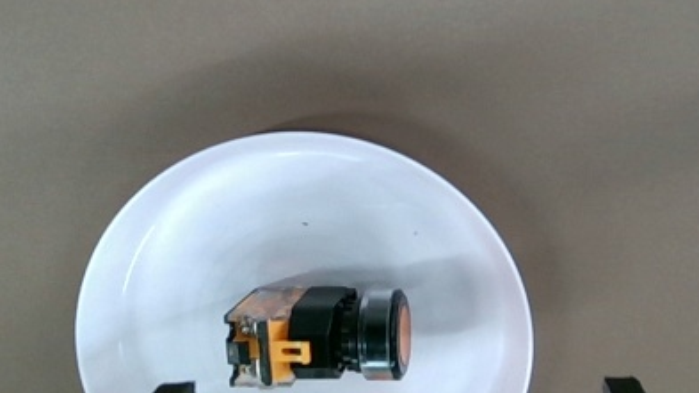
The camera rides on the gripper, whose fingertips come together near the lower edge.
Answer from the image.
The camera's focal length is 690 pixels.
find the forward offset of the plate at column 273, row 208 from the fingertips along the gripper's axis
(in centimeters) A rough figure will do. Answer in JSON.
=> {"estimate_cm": 12}
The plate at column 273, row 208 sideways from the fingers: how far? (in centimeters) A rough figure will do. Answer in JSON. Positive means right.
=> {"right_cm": -6}
